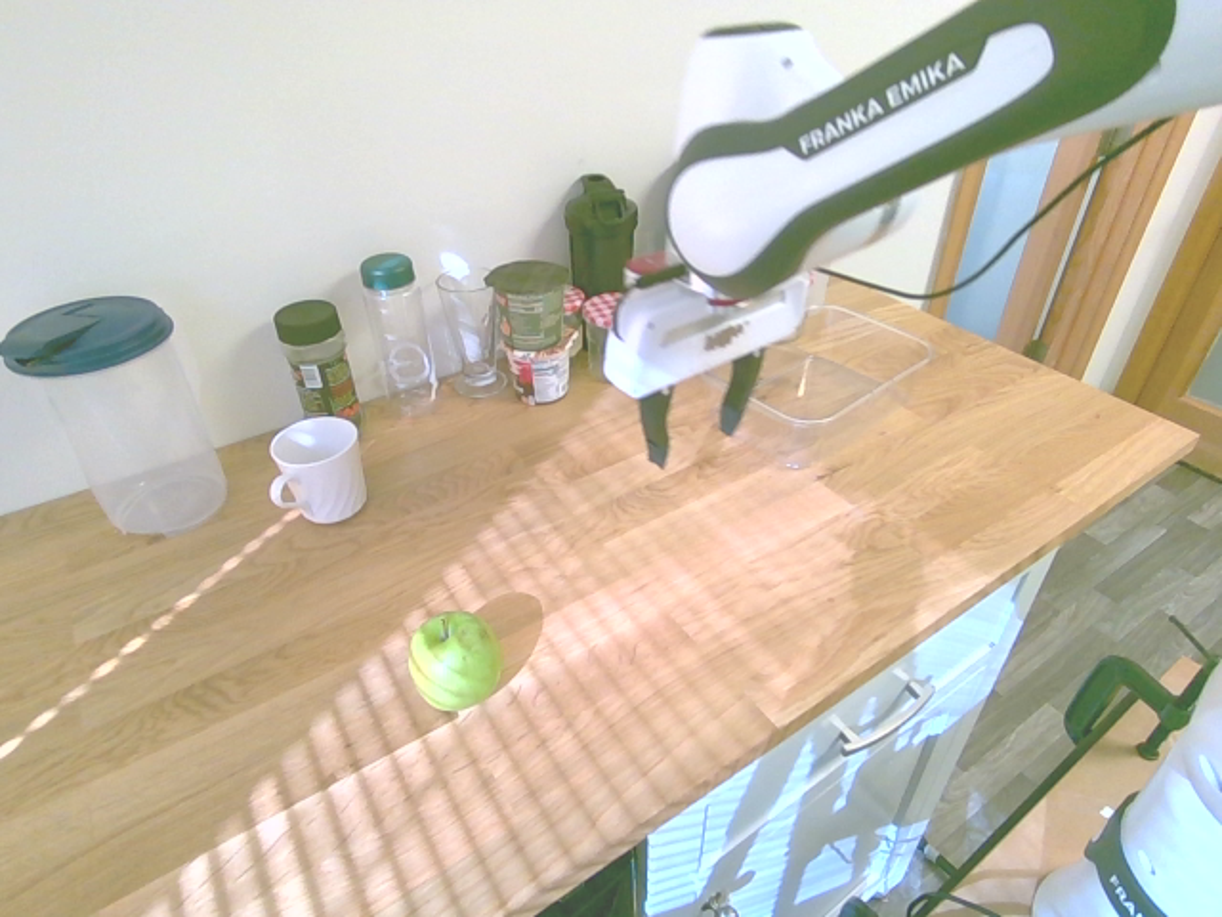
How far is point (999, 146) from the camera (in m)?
0.32
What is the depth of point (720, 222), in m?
0.41
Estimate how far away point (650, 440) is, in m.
0.66
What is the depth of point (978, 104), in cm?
31.6
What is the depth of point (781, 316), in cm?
64.9
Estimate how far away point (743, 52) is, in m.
0.46
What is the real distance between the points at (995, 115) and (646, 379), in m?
0.31
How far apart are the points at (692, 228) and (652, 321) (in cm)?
13.8
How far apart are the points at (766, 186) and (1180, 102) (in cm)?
17.2
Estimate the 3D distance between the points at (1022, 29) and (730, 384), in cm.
40.9
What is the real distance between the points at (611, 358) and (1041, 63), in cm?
33.5
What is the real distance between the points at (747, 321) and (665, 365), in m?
0.09
